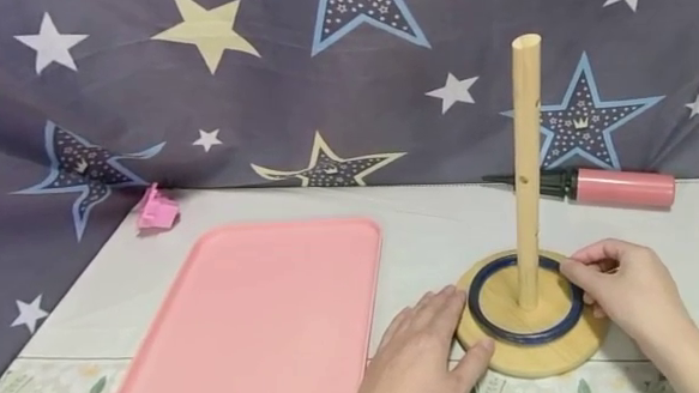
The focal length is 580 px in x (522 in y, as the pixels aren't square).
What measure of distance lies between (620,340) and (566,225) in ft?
0.56

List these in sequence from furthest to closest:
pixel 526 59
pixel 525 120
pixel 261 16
pixel 261 16, pixel 525 120, pixel 526 59

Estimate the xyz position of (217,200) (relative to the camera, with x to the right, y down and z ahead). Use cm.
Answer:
(-16.8, 0.3, 83.3)

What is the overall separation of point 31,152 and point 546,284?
0.54 m

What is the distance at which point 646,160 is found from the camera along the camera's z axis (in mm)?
686

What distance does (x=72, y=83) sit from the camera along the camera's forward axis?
656 millimetres

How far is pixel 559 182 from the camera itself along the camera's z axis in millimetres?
697

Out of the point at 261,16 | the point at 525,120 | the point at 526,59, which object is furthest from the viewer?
the point at 261,16

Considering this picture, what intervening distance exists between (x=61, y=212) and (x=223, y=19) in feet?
0.97

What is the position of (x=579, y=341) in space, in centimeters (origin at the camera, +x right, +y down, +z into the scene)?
(21.5, 15.3, 53.9)

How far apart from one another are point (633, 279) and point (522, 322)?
123 millimetres

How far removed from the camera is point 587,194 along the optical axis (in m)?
0.67

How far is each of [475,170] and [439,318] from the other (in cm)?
26.9

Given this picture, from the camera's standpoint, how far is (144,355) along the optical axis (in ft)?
2.11

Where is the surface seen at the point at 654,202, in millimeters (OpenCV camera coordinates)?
(360, 13, 645)

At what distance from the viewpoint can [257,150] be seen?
75.8 centimetres

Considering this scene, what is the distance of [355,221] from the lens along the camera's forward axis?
0.74 metres

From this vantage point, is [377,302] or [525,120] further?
[377,302]

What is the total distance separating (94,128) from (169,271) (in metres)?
0.20

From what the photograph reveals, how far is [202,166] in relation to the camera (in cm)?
81.3

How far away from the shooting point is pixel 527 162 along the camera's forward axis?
43.7 cm

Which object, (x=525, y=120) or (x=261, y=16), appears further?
(x=261, y=16)

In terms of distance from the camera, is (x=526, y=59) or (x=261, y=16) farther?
(x=261, y=16)
